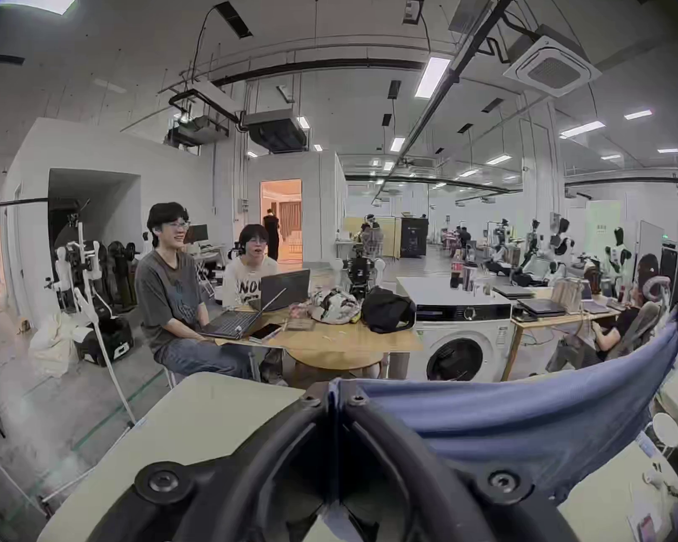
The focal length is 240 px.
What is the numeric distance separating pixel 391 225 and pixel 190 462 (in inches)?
286.15

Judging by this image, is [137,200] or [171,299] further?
[137,200]

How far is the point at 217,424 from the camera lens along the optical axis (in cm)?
63.4

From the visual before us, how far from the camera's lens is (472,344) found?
45.02 inches

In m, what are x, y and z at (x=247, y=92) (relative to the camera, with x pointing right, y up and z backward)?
(-2.197, 4.413, -4.526)

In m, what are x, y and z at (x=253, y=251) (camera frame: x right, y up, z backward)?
(-0.594, 0.141, -1.587)

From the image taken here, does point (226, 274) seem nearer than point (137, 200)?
Yes

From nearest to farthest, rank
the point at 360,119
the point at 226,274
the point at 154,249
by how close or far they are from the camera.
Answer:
the point at 154,249 → the point at 226,274 → the point at 360,119

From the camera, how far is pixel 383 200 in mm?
7814

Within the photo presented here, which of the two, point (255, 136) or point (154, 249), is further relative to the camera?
point (255, 136)

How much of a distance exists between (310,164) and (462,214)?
17.509ft

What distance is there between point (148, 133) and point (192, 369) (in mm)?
5354

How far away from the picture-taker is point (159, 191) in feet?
12.079

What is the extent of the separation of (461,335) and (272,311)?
39.50 inches

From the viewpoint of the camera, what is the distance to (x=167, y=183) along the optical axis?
3.882m

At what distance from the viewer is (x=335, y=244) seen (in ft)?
19.889

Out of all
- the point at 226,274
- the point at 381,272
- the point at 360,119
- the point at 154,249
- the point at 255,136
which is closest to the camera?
the point at 154,249

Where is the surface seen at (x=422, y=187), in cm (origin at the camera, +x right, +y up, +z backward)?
(289.9, 292.8, -769.6)

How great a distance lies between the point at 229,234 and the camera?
5312 mm

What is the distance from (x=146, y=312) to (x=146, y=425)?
0.618 metres

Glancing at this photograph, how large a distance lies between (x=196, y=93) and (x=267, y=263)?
3638 millimetres

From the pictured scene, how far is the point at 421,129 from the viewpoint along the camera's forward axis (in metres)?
5.055

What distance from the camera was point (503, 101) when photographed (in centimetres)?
479.5
